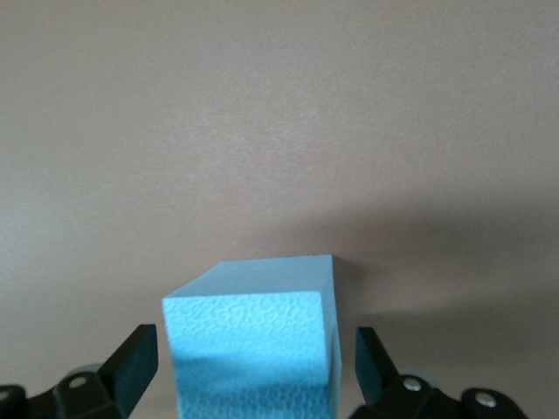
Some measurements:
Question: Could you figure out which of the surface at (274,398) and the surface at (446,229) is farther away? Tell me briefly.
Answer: Probably the surface at (446,229).

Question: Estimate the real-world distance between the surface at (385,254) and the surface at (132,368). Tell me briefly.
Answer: Just about 12.4 cm.

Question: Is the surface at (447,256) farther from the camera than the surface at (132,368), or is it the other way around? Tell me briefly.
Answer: The surface at (447,256).

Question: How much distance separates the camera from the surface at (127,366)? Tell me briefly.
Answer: It's roughly 12.1 cm from the lens.

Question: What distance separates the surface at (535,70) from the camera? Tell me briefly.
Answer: Somewhere near 15.3 cm.

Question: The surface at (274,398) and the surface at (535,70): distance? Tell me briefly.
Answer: Around 18.0 cm.

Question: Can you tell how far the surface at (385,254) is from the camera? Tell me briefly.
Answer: 17.2 cm, roughly.

